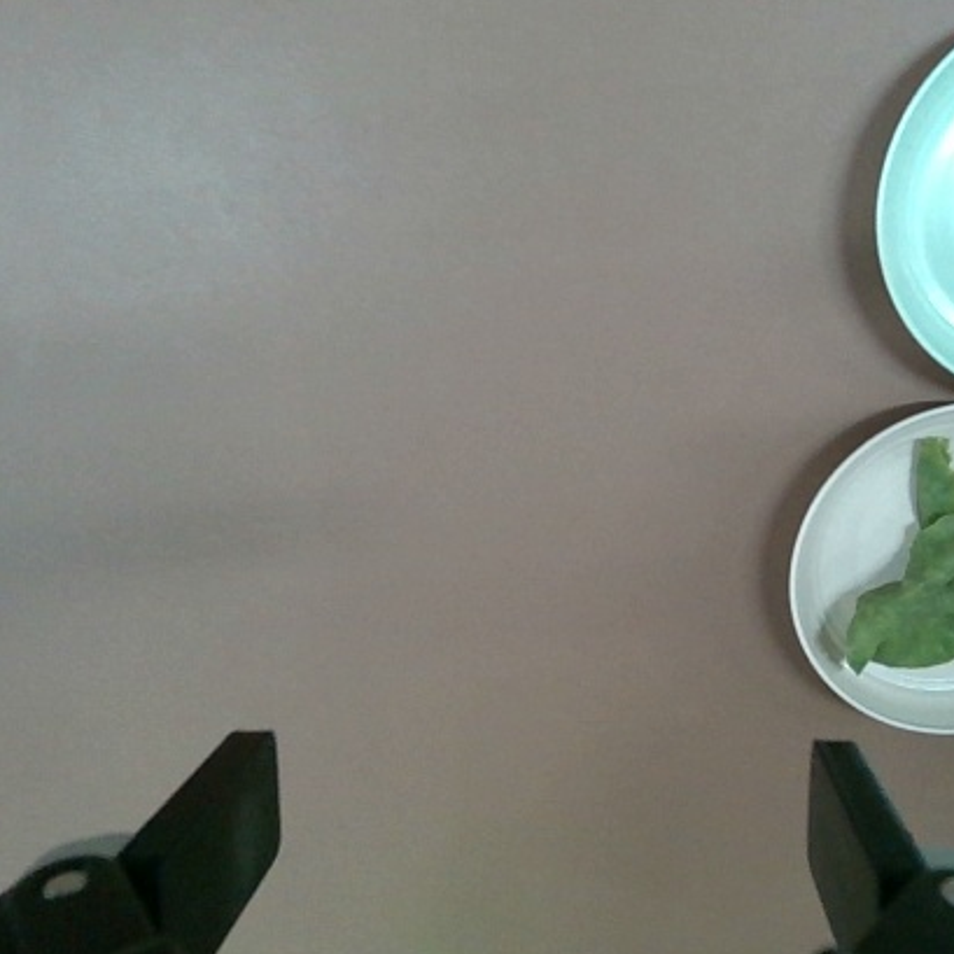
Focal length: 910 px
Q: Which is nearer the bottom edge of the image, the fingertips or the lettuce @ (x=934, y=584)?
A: the fingertips
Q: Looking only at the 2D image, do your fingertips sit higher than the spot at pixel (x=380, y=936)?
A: yes
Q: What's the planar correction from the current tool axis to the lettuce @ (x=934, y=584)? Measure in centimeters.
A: right 19.1, then down 4.5
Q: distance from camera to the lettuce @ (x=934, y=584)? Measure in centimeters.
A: 49.3
